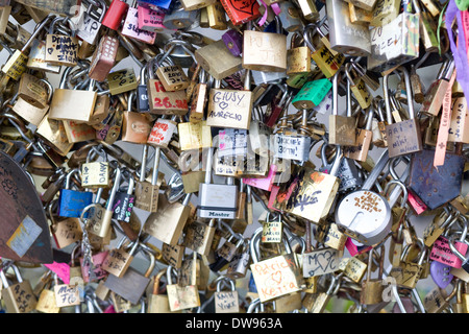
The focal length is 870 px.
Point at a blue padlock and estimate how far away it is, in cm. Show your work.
Position in the image: (73, 199)
Opposite edges: (71, 216), (75, 169)
Size in pixels = sqrt((75 - 71)^2 + (216 - 169)^2) = 47 px
True size ≈ 6.1 cm
Depth = focal length * true size / size in pixels = 870 * 6.1 / 47 = 112.9 cm
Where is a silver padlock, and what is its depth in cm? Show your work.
Position in the image: (366, 210)
Opposite edges: (359, 240), (386, 149)
Size in pixels = sqrt((386 - 359)^2 + (240 - 149)^2) = 95 px
True size ≈ 10.9 cm
Depth = focal length * true size / size in pixels = 870 * 10.9 / 95 = 99.8 cm
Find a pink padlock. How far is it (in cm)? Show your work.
Position in the image: (134, 28)
Opposite edges: (126, 17), (150, 43)
Size in pixels = sqrt((150 - 126)^2 + (43 - 17)^2) = 35 px
True size ≈ 4.2 cm
Depth = focal length * true size / size in pixels = 870 * 4.2 / 35 = 104.4 cm
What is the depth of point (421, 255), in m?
1.120
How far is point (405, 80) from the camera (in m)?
0.994
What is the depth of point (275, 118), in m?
1.073
